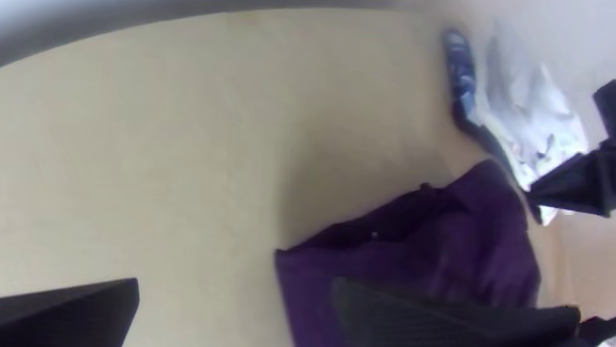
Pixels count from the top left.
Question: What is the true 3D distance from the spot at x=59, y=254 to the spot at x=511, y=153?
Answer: 584 mm.

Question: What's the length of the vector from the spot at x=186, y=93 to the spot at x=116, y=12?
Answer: 274 mm.

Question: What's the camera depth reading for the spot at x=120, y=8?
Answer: 388 mm.

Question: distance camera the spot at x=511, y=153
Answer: 466 mm.

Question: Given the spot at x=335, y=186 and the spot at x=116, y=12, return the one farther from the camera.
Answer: The spot at x=116, y=12.

